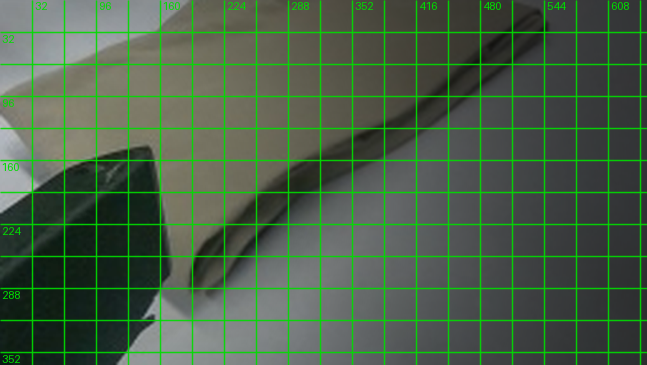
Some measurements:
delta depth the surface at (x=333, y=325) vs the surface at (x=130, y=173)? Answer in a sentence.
Along the optical axis, the surface at (x=333, y=325) is offset behind the surface at (x=130, y=173) by 0.098 m.

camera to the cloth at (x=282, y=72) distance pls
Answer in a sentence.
The camera's distance to the cloth at (x=282, y=72) comes out to 0.305 m.

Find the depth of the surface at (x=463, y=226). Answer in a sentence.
The z-distance from the camera to the surface at (x=463, y=226) is 0.199 m.

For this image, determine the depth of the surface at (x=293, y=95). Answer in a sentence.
The camera is separated from the surface at (x=293, y=95) by 0.285 m.

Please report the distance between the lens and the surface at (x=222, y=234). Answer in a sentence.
The z-distance from the camera to the surface at (x=222, y=234) is 0.212 m.

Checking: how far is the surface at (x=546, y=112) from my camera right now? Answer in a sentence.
The distance between the lens and the surface at (x=546, y=112) is 0.237 m.

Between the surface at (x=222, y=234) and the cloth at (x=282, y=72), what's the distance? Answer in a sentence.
Between the surface at (x=222, y=234) and the cloth at (x=282, y=72), the distance is 0.123 m.

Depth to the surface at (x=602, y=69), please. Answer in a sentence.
By my estimate, the surface at (x=602, y=69) is 0.251 m from the camera.

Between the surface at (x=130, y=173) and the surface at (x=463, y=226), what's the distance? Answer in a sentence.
Going straight from the surface at (x=130, y=173) to the surface at (x=463, y=226) covers 0.141 m.

